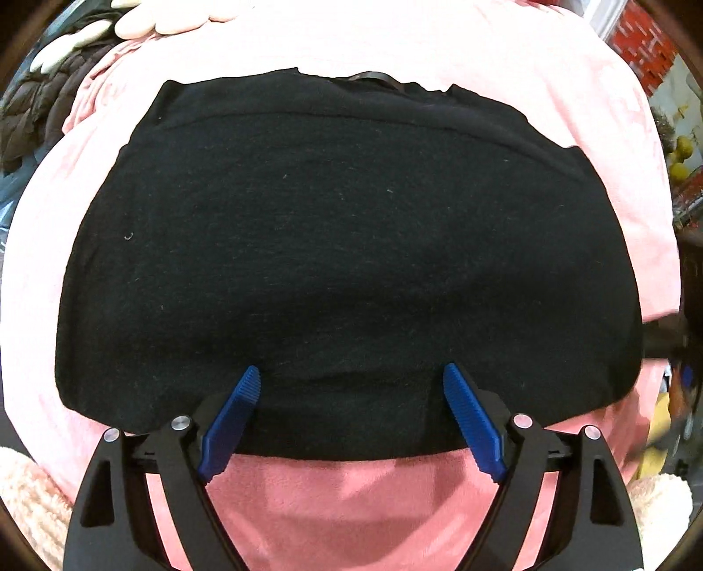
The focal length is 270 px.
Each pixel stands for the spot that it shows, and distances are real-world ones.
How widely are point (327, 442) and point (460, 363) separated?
3.02 inches

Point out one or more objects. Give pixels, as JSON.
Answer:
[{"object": "pink blanket", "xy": [334, 505]}]

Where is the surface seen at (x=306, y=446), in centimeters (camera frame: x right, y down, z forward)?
(-2.3, 7.3, 11.3)

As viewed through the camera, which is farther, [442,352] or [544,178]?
[544,178]

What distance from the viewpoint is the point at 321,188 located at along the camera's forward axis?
144 mm

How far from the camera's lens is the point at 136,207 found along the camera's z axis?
0.432 feet

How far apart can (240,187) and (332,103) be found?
0.092m

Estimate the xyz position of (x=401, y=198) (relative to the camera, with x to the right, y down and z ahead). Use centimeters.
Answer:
(2.7, -5.5, 14.8)

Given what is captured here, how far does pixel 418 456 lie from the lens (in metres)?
0.118

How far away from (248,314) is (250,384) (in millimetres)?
34

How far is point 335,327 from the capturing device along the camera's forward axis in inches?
5.08

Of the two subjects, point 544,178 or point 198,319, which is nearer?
point 198,319

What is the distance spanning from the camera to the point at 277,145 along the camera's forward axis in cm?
14.8

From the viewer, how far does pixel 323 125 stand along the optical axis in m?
0.156

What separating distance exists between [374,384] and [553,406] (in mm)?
119

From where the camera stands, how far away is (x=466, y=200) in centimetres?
15.4

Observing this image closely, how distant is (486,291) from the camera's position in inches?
5.56
